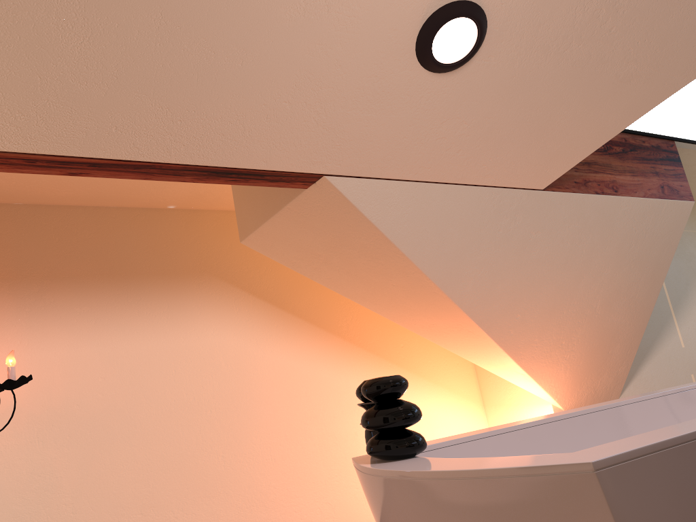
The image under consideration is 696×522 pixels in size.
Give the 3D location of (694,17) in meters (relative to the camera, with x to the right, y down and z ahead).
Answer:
(1.25, -0.97, 2.17)

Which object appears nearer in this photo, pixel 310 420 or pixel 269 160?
pixel 269 160

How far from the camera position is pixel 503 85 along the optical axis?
2065mm

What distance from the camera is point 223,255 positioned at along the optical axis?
322 centimetres

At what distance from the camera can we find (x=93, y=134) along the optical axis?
1.60 metres

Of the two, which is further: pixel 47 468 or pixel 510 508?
pixel 47 468

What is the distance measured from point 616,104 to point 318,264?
1.37 m

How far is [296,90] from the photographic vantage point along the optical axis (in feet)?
5.77

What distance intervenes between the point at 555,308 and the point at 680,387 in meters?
0.69

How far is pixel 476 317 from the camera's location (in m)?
2.71

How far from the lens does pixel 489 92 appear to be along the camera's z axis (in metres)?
2.06

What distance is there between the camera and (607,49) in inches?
84.1

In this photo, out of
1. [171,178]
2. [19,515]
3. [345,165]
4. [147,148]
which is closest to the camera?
[147,148]

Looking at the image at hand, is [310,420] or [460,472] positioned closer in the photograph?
[460,472]

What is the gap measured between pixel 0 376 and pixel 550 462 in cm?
236

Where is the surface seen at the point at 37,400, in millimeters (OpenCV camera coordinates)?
(-1342, 499, 2599)

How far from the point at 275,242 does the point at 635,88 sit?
1561 mm

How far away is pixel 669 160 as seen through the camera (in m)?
3.24

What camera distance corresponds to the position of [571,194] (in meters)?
2.71

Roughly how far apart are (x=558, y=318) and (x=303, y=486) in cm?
156

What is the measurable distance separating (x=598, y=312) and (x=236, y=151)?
2.22 m

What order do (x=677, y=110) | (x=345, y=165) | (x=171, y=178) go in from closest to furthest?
(x=171, y=178)
(x=345, y=165)
(x=677, y=110)

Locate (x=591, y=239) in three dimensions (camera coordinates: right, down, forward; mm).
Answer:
(1176, -220, 2906)
